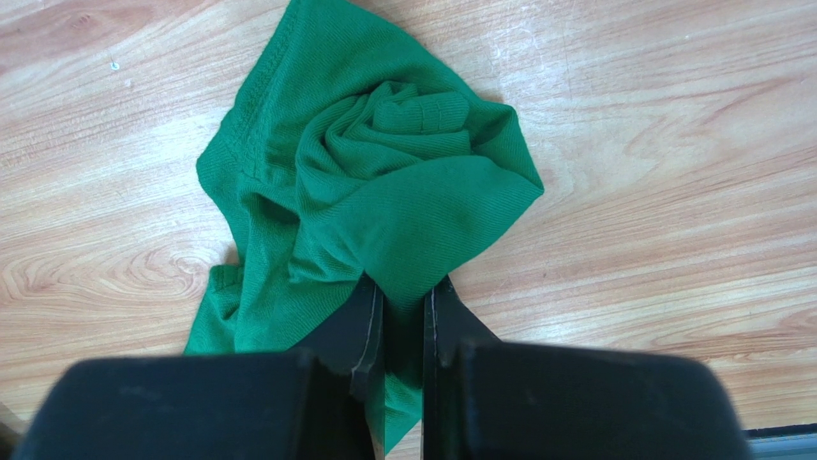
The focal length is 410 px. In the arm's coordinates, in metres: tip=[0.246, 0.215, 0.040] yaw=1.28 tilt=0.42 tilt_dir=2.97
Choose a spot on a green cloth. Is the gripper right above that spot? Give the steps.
Green cloth: pixel (367, 170)
Where the gripper would land: (401, 276)
Error right in the picture ~ -0.011 m
Error up in the picture ~ 0.039 m
Picture right, in the arm's axes = (cos(yaw), sin(yaw)) = (cos(1.28), sin(1.28)) = (0.287, 0.958)
Picture up, in the arm's axes = (-sin(yaw), cos(yaw)) = (-0.958, 0.287)
Move = error right * picture right + error up * picture up = -0.011 * (0.287, 0.958) + 0.039 * (-0.958, 0.287) = (-0.041, 0.001) m
Target = tip + move = (0.246, 0.215) + (-0.041, 0.001) = (0.205, 0.216) m
Length of the move = sqrt((-0.041)**2 + 0.001**2) = 0.041 m
Lined up (within 0.02 m)? 0.041 >= 0.02, so no
